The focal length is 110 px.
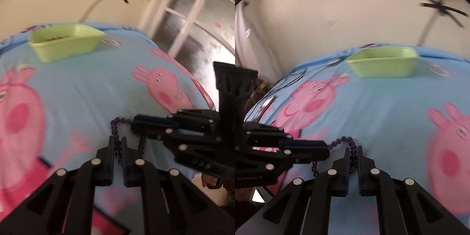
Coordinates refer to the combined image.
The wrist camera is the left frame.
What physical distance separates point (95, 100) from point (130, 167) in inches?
4.39

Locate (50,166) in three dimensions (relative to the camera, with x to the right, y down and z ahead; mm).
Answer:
(-71, 53, 95)

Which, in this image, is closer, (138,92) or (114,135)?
(114,135)

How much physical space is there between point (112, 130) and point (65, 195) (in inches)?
3.83

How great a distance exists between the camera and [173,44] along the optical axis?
17.36 inches

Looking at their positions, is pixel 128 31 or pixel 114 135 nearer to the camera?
pixel 114 135

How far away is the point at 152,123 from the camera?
0.424 ft

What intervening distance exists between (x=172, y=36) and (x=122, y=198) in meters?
0.714

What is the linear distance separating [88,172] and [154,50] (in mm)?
475

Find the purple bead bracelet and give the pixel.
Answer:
[115,126]

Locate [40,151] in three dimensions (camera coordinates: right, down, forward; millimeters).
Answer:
(-86, 38, 99)

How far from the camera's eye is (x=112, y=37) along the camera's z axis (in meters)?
0.360

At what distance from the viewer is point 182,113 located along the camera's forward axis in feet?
0.486

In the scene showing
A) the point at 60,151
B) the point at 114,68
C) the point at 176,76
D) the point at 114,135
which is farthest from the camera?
the point at 176,76

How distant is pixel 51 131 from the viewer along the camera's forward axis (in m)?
0.116

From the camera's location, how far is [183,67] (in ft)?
1.230

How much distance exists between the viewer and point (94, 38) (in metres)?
0.191

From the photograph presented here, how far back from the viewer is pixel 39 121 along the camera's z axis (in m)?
0.116
